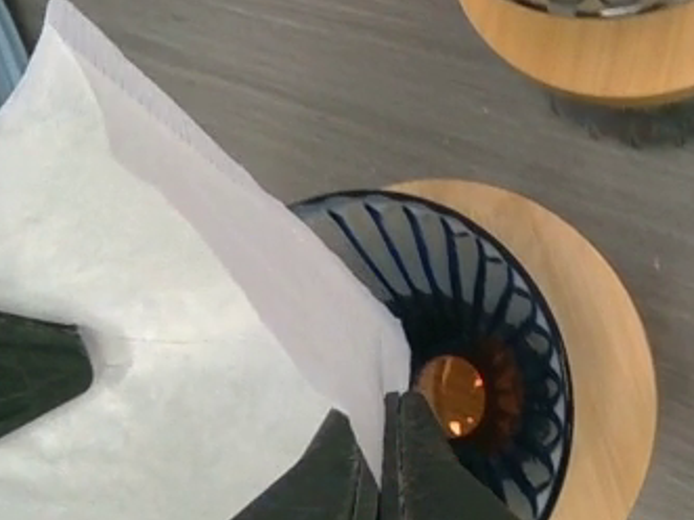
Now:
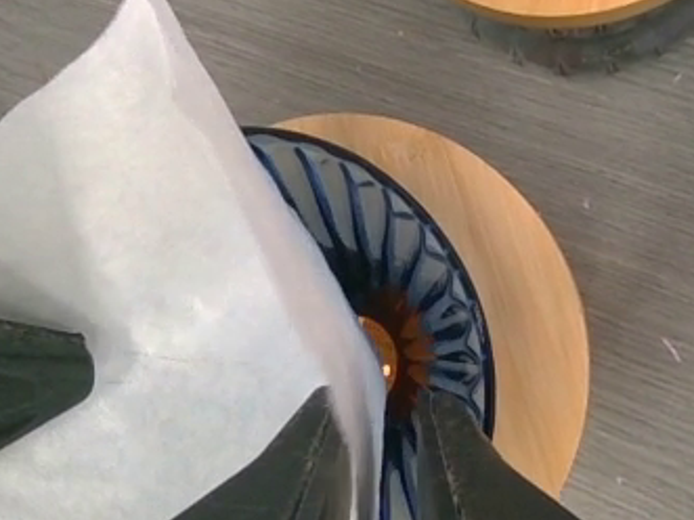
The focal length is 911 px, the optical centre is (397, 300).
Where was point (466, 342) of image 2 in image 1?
[548, 368]
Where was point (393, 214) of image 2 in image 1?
[485, 260]
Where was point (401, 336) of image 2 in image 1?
[490, 367]
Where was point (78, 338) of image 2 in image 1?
moved
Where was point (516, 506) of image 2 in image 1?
on the gripper
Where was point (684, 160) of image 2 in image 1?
out of view
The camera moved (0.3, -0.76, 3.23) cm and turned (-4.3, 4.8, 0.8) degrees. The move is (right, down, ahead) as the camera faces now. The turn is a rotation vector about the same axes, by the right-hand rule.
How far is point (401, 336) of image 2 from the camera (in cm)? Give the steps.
In image 1: (490, 367)
Lens distortion: small
Without the rotation = (490, 367) rotated by (4.3, -4.8, -0.8) degrees = (414, 298)
Shift in y = 298 - 336 = -38 px
Pixels from centre = 298 - 300 = -2 px
Depth = (focal length × move down - pixels from centre × move ahead) / shift = (911 × (-0.76) - (-2) × 3.23) / (-38) = (-692.36 - (-6.46)) / (-38) = -685.9 / (-38) = 18.1 cm
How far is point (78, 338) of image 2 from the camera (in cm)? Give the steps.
In image 1: it moved, so can't triangulate
Depth ≈ 15.6 cm
